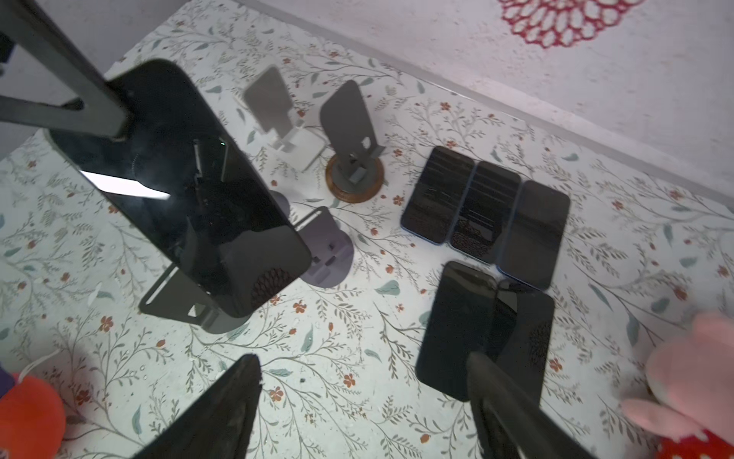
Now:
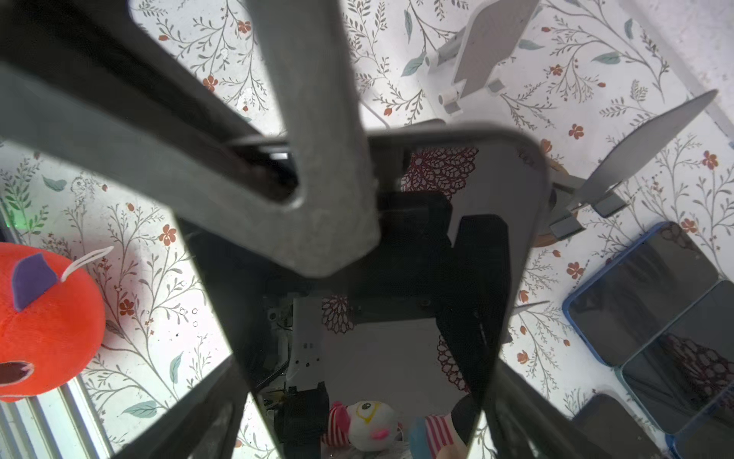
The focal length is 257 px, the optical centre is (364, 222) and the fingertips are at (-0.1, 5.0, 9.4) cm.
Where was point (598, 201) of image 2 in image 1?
[369, 152]
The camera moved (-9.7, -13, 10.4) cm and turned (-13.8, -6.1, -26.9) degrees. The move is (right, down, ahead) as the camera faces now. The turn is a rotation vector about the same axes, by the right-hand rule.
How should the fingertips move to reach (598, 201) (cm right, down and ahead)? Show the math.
Same point in image 1: (369, 152)
Lens distortion: small
Without the rotation = (369, 152) rotated by (13.8, 6.1, 26.9) degrees = (448, 98)
Shift in x = 448 − 598 = -150 px
Pixels from centre = 448 − 364 = 84 px
Depth = (focal length × move right − pixels from centre × move ahead) ÷ shift = (257 × (-9.7) − 84 × 10.4) ÷ (-150) = (-2492.9 − 873.6) ÷ (-150) = -3366.5 ÷ (-150) = 22.4 cm
Right of the camera ≈ 20.5 cm
Down from the camera ≈ -1.7 cm
Offset = (right, down, depth) − fingertips = (20.5, -1.7, 22.4) − (-0.1, 5.0, 9.4) = (20.6, -6.7, 13.0) cm
Between the fingers? no
